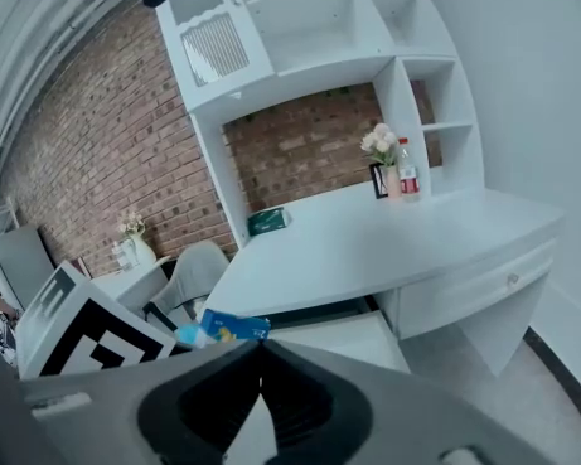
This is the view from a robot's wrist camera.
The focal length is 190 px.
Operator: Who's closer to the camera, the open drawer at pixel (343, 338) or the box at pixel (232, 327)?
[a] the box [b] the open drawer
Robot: a
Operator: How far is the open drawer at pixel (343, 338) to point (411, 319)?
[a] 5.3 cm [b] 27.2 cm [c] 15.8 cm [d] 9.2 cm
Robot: c
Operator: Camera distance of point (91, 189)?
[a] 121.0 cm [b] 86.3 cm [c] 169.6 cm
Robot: b
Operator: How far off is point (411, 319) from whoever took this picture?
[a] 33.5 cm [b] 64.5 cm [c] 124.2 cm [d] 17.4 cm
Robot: a
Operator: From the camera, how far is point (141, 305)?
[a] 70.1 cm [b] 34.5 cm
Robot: a
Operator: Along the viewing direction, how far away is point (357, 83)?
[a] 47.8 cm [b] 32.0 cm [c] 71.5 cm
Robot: c
